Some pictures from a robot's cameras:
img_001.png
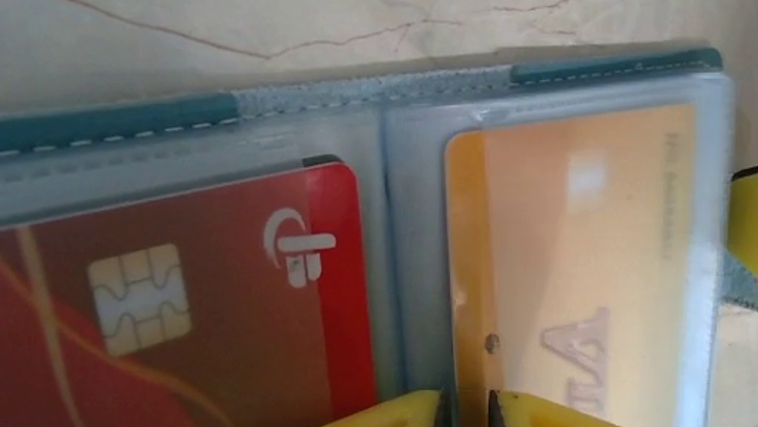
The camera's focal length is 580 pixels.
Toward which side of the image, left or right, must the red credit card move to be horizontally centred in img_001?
right
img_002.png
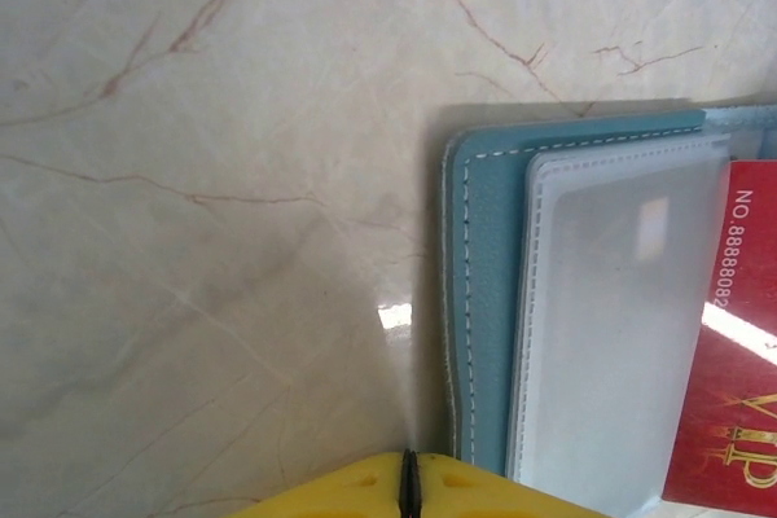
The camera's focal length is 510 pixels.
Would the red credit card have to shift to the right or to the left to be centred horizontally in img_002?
left
